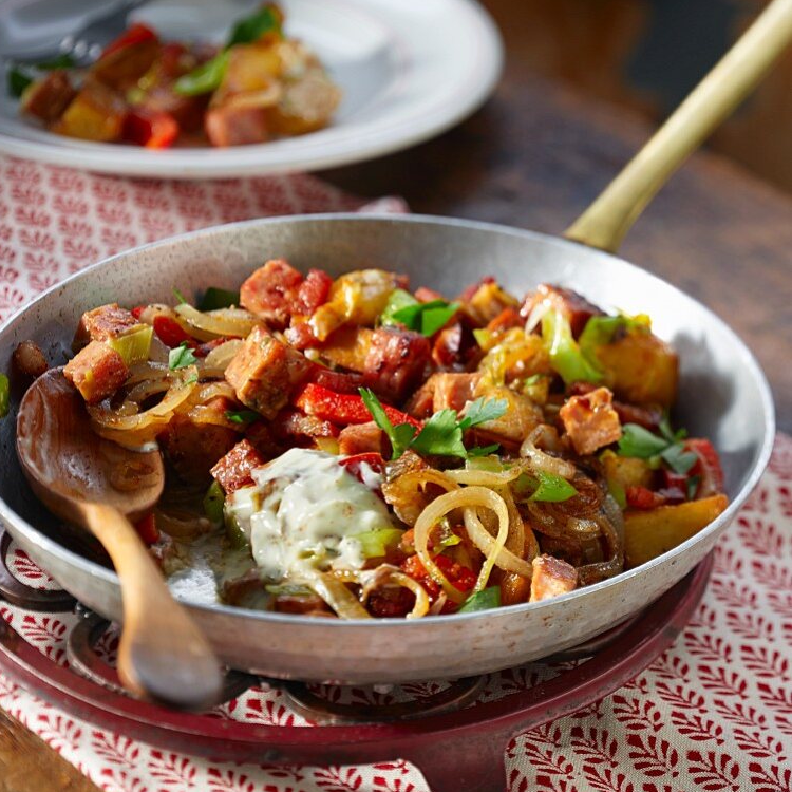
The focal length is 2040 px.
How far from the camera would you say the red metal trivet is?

55.0 cm from the camera.

